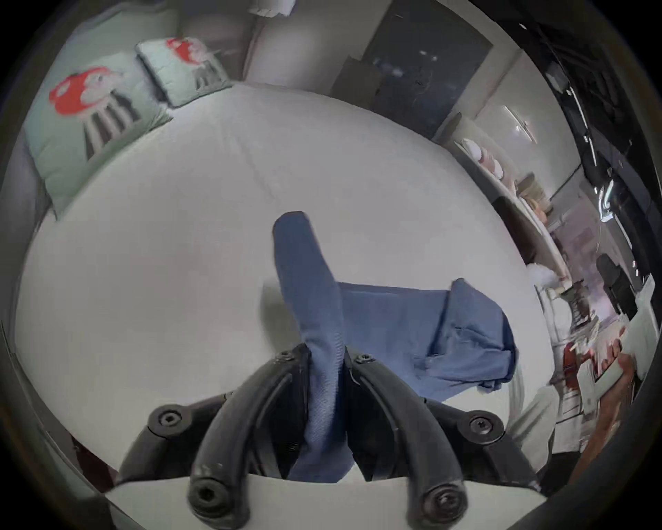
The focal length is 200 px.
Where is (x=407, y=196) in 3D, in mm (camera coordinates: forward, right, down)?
(418, 176, -158)

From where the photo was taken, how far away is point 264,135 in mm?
383

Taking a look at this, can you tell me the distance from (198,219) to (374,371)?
26.8cm

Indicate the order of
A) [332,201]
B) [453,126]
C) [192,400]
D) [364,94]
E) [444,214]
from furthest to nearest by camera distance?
[453,126] > [364,94] > [444,214] > [332,201] > [192,400]

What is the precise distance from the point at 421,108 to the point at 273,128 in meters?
2.769

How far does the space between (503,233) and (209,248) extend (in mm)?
1004

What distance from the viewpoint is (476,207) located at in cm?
62.0

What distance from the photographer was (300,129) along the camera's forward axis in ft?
1.486

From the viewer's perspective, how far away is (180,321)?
157 millimetres

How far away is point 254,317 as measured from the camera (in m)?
0.186

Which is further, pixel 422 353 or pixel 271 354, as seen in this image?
pixel 422 353

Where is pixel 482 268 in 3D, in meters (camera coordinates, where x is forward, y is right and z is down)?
(0.384, 0.364, 0.011)

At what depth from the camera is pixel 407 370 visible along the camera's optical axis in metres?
0.186

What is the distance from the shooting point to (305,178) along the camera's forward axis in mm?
330

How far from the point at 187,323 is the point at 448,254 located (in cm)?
43.8

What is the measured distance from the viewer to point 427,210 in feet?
1.376

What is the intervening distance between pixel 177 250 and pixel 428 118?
126.76 inches

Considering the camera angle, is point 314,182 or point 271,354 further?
point 314,182

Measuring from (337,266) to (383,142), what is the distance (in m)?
0.601

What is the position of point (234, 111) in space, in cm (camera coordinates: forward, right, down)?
(43.9, -30.6, -48.1)

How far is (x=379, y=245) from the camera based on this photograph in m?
0.295

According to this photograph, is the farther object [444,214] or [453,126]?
[453,126]

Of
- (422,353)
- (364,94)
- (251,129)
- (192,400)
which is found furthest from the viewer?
(364,94)
